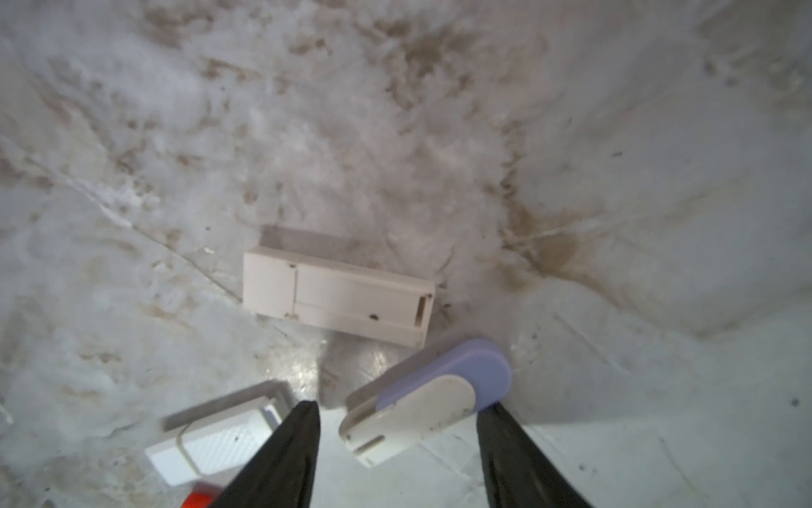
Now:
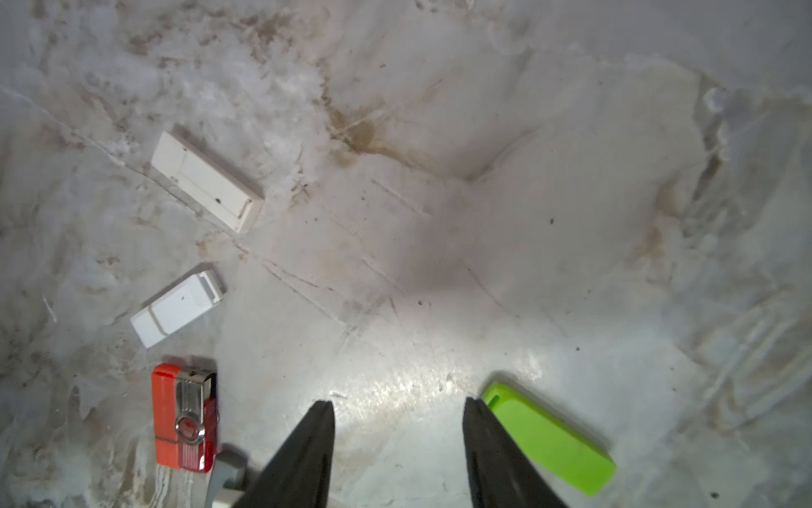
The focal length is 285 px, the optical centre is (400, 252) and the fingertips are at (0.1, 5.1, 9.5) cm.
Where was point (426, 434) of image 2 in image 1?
out of view
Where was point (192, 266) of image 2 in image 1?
[245, 385]
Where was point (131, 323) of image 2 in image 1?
[146, 455]
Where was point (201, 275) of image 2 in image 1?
[266, 407]
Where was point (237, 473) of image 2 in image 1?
out of view
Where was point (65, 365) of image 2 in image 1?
[30, 475]
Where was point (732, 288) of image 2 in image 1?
out of view
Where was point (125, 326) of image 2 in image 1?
[131, 443]
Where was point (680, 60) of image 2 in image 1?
out of view
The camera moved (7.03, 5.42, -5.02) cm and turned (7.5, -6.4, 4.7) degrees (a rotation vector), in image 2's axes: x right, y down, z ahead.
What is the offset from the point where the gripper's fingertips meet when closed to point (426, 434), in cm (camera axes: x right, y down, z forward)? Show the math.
In image 1: out of view, so can't triangulate
Estimated depth ≈ 14.0 cm
Right of the camera ≈ 1.3 cm
Down from the camera ≈ 8.3 cm
From the fingertips = (right, down, depth) - fingertips = (1.3, 8.3, 14.0) - (0.1, 5.1, 9.5) = (1.2, 3.2, 4.5) cm
Between the fingers? no
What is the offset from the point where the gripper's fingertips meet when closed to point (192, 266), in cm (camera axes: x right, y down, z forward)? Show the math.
In image 1: (245, 385)
Lens distortion: small
With the camera's turn undone = (245, 385) rotated by (-7.5, 6.4, -4.7) degrees = (287, 437)
Disparity in y = 437 - 266 = 171 px
Pixels from centre = 437 - 252 = 185 px
Depth = (focal length * move down - pixels from centre * move ahead) / disparity = (285 * 5.42 - 185 * (-5.02)) / 171 = (1544.7 - (-928.7)) / 171 = 2473.4 / 171 = 14.5 cm
Right of the camera = (x - centre x) * depth / focal length = (192 - 400) * 14.5 / 285 = -10.6 cm
Down from the camera = (y - centre y) * depth / focal length = (266 - 252) * 14.5 / 285 = 0.7 cm
From the fingertips = (right, down, depth) - fingertips = (-10.6, 0.7, 14.5) - (0.1, 5.1, 9.5) = (-10.7, -4.4, 5.0) cm
Between the fingers? no
